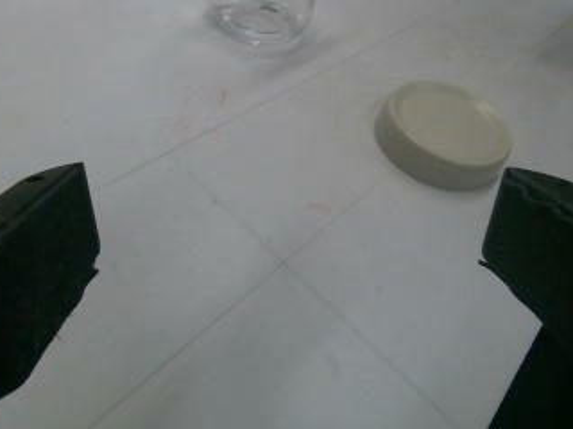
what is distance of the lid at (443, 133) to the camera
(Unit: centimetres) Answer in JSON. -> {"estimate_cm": 24.8}
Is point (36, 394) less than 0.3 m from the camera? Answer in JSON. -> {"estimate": true}
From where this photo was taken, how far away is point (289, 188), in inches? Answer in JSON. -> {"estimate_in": 8.5}
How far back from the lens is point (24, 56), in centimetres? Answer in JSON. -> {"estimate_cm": 24.2}
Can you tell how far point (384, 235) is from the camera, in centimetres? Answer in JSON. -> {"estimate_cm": 21.0}
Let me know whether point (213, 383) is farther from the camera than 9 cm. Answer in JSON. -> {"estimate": true}
